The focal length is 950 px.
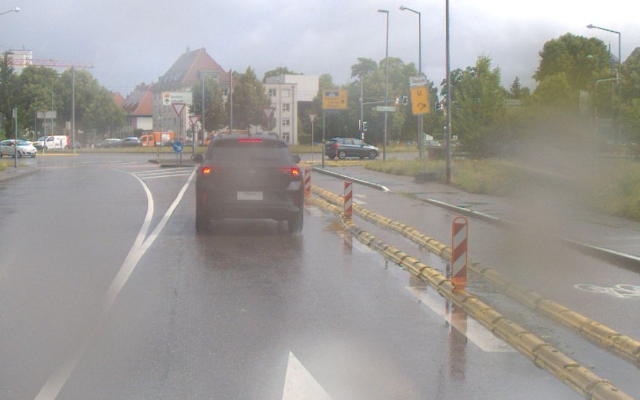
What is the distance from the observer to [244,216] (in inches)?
580

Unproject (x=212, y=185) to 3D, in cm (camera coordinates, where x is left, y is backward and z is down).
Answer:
(166, -1465, -22)

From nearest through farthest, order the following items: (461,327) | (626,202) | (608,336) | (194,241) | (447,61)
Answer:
(608,336)
(461,327)
(194,241)
(626,202)
(447,61)

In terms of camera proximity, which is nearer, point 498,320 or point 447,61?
point 498,320

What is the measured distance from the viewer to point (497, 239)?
9.57 m

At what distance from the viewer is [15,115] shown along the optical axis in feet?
185

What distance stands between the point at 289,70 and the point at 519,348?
49.4 meters

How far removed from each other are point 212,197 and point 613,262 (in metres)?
5.85

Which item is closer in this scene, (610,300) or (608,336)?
(608,336)

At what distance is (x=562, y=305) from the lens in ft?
28.6

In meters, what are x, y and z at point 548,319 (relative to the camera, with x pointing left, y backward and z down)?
(-2.03, -8.76, 1.01)

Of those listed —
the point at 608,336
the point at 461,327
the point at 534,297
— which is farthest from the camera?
the point at 534,297

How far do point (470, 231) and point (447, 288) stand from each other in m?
0.60

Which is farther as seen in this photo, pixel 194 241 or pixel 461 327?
pixel 194 241

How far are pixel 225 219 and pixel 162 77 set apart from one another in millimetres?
41489

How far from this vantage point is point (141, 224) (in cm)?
1449

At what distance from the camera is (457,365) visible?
948 centimetres

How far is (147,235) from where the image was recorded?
1497 centimetres

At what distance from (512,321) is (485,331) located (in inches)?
52.8

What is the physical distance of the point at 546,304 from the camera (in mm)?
8948

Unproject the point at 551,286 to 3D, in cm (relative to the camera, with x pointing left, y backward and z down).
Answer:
(-220, -929, 78)

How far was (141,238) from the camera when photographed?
575 inches

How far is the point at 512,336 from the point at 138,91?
162ft
